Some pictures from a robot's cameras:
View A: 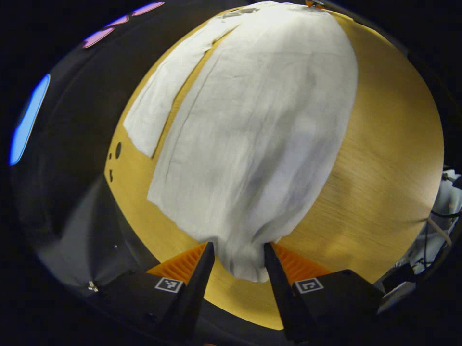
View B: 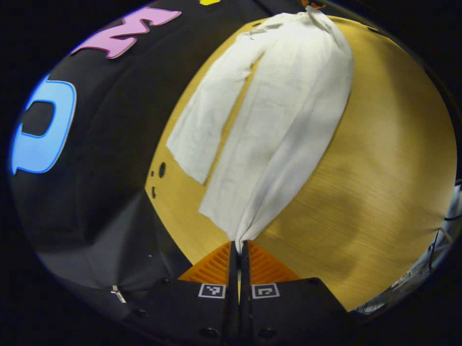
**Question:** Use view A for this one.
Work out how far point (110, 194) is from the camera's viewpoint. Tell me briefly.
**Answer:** The camera sees point (110, 194) at a depth of 42.8 centimeters.

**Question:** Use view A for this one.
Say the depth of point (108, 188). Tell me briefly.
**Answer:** From where the picture was taken, point (108, 188) is about 42.8 centimeters away.

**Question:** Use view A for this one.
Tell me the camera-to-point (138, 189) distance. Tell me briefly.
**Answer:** The estimated depth of point (138, 189) from the camera is 29.5 centimeters.

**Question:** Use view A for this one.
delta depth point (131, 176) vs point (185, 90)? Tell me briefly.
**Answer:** Subtracting the depth of point (185, 90) from that of point (131, 176) gives 8.6 centimeters.

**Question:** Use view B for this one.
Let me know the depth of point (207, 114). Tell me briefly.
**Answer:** Looking through the camera, point (207, 114) is about 35.1 centimeters away.

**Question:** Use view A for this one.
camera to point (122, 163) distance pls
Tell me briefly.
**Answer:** The camera is separated from point (122, 163) by 35.7 centimeters.

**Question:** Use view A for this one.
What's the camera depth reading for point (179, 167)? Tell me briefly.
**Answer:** Point (179, 167) has a depth from the camera of 20.1 centimeters.

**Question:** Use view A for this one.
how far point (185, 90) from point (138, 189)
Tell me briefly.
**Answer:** Going straight from point (185, 90) to point (138, 189) covers 25.1 centimeters.

